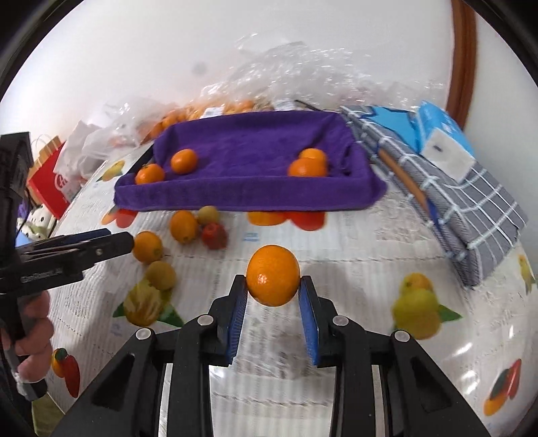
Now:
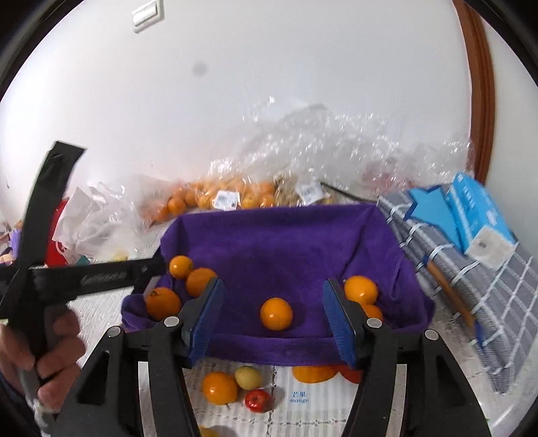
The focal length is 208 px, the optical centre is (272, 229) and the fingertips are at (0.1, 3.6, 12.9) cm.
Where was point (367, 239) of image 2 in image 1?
[327, 134]
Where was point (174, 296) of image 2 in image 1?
[159, 169]
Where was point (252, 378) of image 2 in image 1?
[211, 213]
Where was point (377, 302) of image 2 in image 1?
[326, 167]
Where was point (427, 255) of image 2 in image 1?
[378, 142]
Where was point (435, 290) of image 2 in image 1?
[388, 176]
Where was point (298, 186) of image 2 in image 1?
[273, 100]
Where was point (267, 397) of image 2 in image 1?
[221, 230]
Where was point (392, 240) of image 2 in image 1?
[347, 131]
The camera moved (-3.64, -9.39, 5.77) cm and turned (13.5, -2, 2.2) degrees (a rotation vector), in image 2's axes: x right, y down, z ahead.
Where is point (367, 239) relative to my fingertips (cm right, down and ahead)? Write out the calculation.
In image 1: (327, 134)
Lens distortion: too large to triangulate
Depth ≈ 26.4 cm
Right of the camera ≈ 13.0 cm
Down from the camera ≈ 1.4 cm
Offset = (right, down, depth) - fingertips = (13.0, 1.4, 26.4) - (0.1, 3.6, 12.9) = (12.9, -2.2, 13.5) cm
Between the fingers? no
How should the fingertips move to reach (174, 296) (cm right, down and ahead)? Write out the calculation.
In image 1: (159, 169)
Lens distortion: too large to triangulate
Depth ≈ 21.1 cm
Right of the camera ≈ -11.4 cm
Down from the camera ≈ 7.8 cm
Offset = (right, down, depth) - fingertips = (-11.4, 7.8, 21.1) - (0.1, 3.6, 12.9) = (-11.5, 4.2, 8.2) cm
Between the fingers? no
